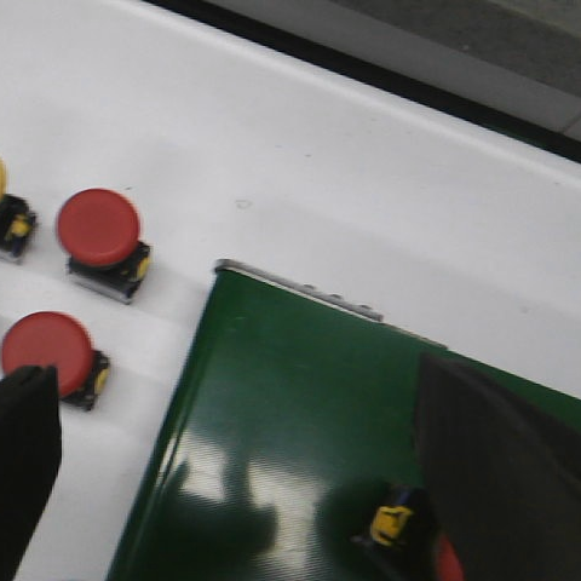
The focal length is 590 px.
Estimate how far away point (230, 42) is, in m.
0.403
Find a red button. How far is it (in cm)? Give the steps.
Position in the image: (97, 226)
Endpoints: (57, 228), (138, 228)
Apparent span = 138 − 57 = 81 px
True span ≈ 3.6 cm
Depth = focal length × true span ÷ apparent span = 590 × 3.6 ÷ 81 = 26.2 cm
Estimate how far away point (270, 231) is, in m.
0.361
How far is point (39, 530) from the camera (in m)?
0.295
